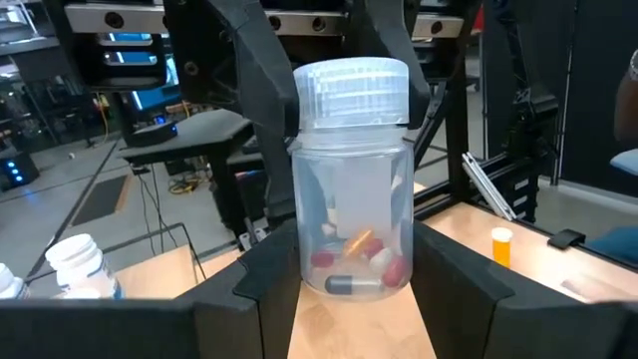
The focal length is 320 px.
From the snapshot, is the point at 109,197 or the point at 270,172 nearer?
the point at 270,172

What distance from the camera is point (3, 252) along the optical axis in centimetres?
281.6

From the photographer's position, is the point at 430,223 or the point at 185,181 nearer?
the point at 430,223

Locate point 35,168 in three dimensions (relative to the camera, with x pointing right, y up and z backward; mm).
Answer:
(-4050, 208, -4511)

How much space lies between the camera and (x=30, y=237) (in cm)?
300.8

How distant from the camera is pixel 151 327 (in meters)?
0.035

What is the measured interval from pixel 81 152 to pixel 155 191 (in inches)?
91.41

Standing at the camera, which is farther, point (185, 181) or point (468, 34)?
point (185, 181)

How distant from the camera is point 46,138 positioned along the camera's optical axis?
4.541 metres

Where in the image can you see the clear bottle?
(351, 213)

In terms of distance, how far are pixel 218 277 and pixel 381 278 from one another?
4.3cm

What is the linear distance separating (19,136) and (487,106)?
5.772 m

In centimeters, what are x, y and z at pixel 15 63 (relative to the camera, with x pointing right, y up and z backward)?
(-398.4, 155.3, -416.2)

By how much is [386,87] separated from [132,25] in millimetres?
109

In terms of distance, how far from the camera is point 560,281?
1.451 feet

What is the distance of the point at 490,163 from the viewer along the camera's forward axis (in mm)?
773

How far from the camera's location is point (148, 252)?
92.04 inches

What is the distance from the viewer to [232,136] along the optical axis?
108.6 centimetres
